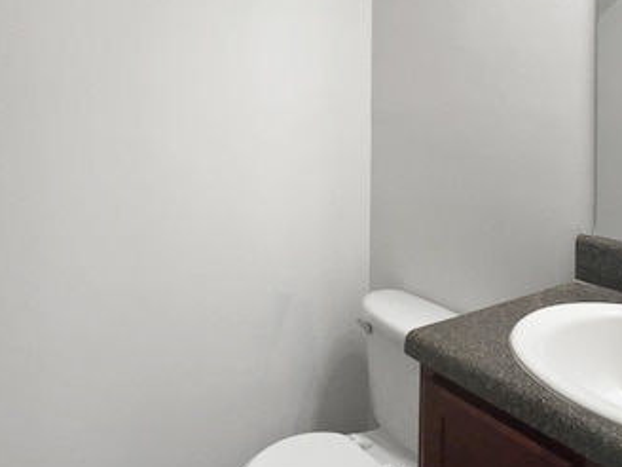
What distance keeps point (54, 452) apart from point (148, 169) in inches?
31.1

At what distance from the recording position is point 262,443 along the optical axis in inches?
70.1

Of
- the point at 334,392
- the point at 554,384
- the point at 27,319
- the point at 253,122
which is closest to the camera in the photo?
the point at 554,384

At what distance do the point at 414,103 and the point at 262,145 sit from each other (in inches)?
19.9

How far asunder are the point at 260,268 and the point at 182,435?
556mm

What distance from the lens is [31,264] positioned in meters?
1.28

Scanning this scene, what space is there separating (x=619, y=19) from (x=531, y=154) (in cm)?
36

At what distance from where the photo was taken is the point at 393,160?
5.87 ft

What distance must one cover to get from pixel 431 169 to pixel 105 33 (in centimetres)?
103

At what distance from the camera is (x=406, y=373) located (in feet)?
5.09

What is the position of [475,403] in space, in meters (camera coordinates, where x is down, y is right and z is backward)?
(0.27, 0.26, -0.88)

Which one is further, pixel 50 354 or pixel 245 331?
pixel 245 331

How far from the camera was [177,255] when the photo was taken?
1.51 m

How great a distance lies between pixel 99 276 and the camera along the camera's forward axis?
1.39 meters

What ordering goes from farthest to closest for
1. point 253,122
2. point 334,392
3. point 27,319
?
point 334,392 > point 253,122 > point 27,319

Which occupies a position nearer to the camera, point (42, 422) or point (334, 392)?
point (42, 422)

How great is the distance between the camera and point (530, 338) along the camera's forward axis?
93 cm

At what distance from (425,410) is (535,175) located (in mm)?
729

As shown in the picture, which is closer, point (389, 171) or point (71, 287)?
point (71, 287)

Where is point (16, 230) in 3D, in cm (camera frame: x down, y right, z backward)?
(-1, -73, -125)

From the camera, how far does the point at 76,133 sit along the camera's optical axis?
1293 millimetres

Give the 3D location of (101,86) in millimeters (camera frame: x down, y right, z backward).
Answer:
(-384, -548, -1309)

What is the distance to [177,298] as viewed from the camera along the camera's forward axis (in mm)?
1532
